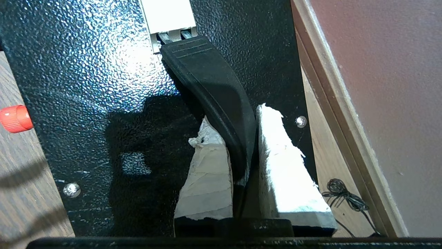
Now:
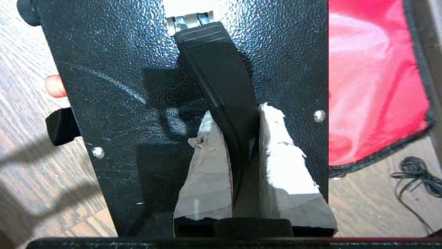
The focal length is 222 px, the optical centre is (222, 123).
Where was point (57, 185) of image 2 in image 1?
[34, 209]
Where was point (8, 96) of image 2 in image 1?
out of view
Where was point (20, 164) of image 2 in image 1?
out of view
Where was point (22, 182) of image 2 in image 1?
out of view
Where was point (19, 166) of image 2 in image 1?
out of view
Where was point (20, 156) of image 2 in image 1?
out of view
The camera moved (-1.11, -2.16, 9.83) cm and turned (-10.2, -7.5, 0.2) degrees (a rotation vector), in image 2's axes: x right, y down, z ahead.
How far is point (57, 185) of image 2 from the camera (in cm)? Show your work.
Same point in image 1: (34, 209)
Lens distortion: small
With the camera's turn undone = (34, 209) rotated by (10.2, 7.5, -0.2) degrees = (87, 161)
Parallax in x = 87 - 57 = 30 px
Pixels from centre = 87 - 222 = -135 px
Depth = (focal length * move right - pixels from centre * move ahead) / parallax = (222 * (-1.11) - (-135) * 9.83) / 30 = (-246.42 - (-1327.05)) / 30 = 1080.63 / 30 = 36.0 cm
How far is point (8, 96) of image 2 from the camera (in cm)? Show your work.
Same point in image 1: out of view, so can't triangulate
Estimated depth ≈ 34.1 cm
